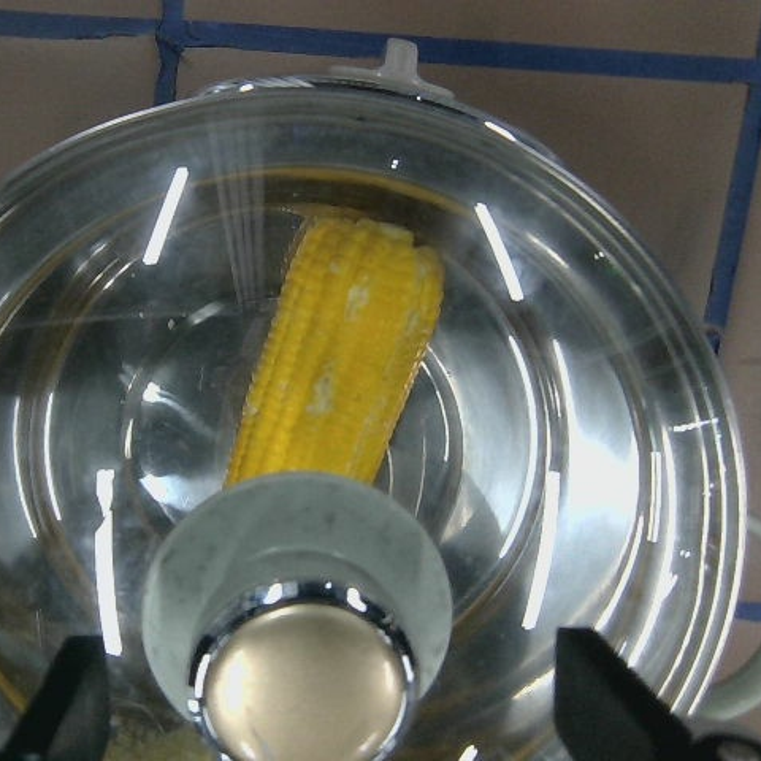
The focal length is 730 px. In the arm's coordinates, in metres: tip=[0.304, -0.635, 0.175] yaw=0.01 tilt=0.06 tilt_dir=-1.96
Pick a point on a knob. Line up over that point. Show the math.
Knob: at (300, 676)
Where the gripper would land: (327, 651)
Gap right in the picture ≈ -0.006 m
Gap up in the picture ≈ 0.006 m (as if seen from straight overhead; perspective puts the point's pixel below the landing spot)
Picture right, in the arm's axes = (cos(yaw), sin(yaw)) = (cos(0.01), sin(0.01)) = (1.000, 0.010)
Picture up, in the arm's axes = (-sin(yaw), cos(yaw)) = (-0.010, 1.000)
Move = gap right · picture right + gap up · picture up = -0.006 · (1.000, 0.010) + 0.006 · (-0.010, 1.000) = (-0.006, 0.006) m
New position = tip + move = (0.304, -0.635) + (-0.006, 0.006) = (0.298, -0.629) m
Length of the move = √((-0.006)² + 0.006²) = 0.008 m
Lined up already (within 0.02 m)? 0.008 < 0.02, so yes
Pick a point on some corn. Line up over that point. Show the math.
Corn: at (338, 365)
Where the gripper would land: (327, 651)
Gap right in the picture ≈ 0.008 m
Gap up in the picture ≈ 0.053 m
Picture right, in the arm's axes = (cos(yaw), sin(yaw)) = (cos(0.01), sin(0.01)) = (1.000, 0.010)
Picture up, in the arm's axes = (-sin(yaw), cos(yaw)) = (-0.010, 1.000)
Move = gap right · picture right + gap up · picture up = 0.008 · (1.000, 0.010) + 0.053 · (-0.010, 1.000) = (0.007, 0.053) m
New position = tip + move = (0.304, -0.635) + (0.007, 0.053) = (0.311, -0.582) m
Length of the move = √(0.007² + 0.053²) = 0.053 m
Lined up already (within 0.02 m)? 0.053 ≥ 0.02, so no
